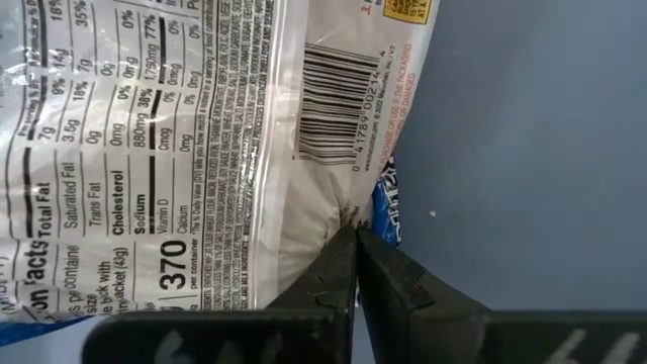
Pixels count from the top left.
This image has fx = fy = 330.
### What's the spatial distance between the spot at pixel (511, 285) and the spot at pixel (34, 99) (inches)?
5.1 inches

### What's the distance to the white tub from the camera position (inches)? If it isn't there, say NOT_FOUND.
NOT_FOUND

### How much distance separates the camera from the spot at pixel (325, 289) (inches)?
2.6 inches

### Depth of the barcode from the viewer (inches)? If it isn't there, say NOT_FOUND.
3.7 inches

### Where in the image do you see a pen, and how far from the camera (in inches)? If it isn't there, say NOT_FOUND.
NOT_FOUND

